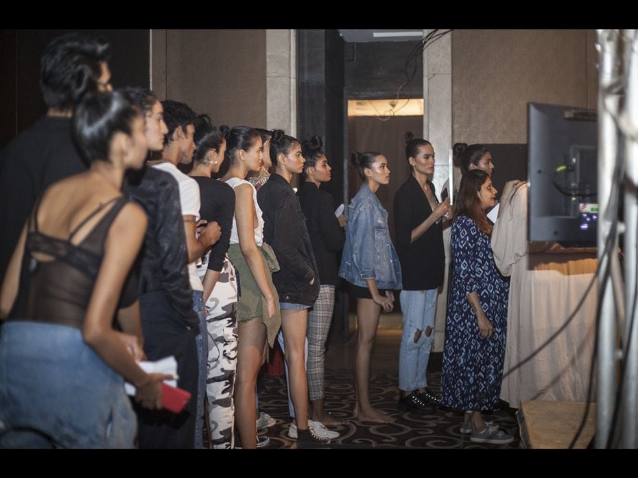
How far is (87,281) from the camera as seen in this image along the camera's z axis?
1786 millimetres

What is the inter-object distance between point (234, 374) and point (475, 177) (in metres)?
1.95

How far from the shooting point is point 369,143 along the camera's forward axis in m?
9.09

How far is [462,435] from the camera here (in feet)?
13.4

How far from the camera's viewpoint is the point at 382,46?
7926mm

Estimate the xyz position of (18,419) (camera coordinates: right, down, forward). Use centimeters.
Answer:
(-77, 46, 180)

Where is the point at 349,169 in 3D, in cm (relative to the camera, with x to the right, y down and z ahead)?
(36, -82, 826)

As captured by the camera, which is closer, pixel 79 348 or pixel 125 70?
pixel 79 348

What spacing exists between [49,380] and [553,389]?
3.09m

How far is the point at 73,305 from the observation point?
178 centimetres

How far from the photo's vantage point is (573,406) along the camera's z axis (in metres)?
3.14

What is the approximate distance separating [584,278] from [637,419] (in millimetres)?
2049

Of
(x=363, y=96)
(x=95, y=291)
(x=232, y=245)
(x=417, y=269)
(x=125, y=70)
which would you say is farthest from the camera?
(x=363, y=96)

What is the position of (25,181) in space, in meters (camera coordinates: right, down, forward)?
(-0.86, -0.17, 2.06)

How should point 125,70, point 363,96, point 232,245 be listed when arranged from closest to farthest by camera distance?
point 232,245 < point 125,70 < point 363,96

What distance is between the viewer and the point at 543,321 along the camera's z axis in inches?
159

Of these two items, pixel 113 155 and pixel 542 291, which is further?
pixel 542 291

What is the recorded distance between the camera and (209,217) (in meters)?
3.05

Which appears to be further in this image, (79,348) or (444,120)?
(444,120)

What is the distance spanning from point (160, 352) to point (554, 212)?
56.0 inches

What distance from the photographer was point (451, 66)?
6.27 metres

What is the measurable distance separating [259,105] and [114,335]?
15.9 feet

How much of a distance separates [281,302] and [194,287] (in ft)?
3.62
